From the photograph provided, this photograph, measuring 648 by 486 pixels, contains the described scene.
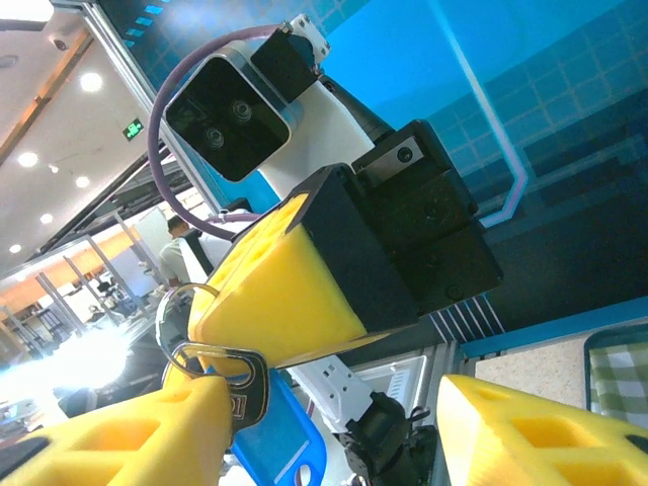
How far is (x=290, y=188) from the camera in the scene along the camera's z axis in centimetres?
18.5

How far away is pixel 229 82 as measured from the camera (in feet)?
0.482

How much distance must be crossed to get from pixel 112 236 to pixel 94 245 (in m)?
0.226

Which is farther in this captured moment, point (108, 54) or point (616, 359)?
point (108, 54)

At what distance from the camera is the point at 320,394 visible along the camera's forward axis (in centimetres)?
48.6

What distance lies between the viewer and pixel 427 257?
0.146 meters

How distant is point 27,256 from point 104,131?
6.194 ft

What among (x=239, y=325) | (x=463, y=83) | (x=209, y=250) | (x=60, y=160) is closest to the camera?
(x=239, y=325)

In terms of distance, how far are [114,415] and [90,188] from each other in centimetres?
460.5

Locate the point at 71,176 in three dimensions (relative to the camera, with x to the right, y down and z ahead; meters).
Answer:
(-2.492, -0.691, 3.853)

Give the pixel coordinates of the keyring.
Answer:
(180, 299)

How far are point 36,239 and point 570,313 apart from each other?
197.16 inches

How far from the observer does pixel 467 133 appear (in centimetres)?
61.1

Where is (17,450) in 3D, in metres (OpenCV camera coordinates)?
(-0.049, 0.032, 0.062)

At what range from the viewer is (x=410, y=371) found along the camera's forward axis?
772 mm

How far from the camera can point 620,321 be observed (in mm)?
606

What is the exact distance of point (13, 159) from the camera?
345.5 centimetres

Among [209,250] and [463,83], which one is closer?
[209,250]
